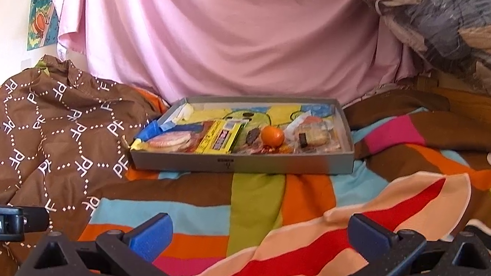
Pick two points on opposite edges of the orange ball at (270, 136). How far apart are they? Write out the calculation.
Physical size ≈ 3.9 cm
Opposite edges: (260, 131), (283, 142)
Size in pixels = √((283 − 260)² + (142 − 131)²) = 25 px
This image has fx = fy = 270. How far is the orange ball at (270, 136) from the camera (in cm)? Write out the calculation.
Depth = focal length × physical size ÷ size in pixels = 270 × 3.9 ÷ 25 = 42.1 cm
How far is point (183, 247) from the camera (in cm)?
30.4
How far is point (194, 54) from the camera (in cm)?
60.1
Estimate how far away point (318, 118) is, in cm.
45.2
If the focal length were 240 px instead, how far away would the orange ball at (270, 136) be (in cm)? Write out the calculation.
Depth = focal length × physical size ÷ size in pixels = 240 × 3.9 ÷ 25 = 37.4 cm
